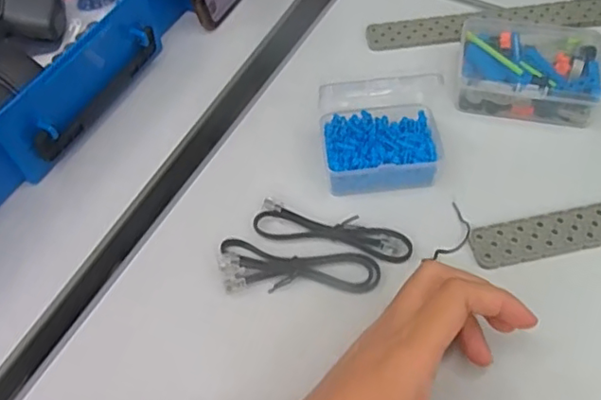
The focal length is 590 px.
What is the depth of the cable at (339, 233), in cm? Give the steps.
Opposite edges: (254, 217), (412, 251)
Real size ≈ 9.9 cm
Apparent size = √((412 − 254)² + (251 − 217)²) = 162 px
Depth = focal length × real size / apparent size = 590 × 9.9 / 162 = 36.1 cm
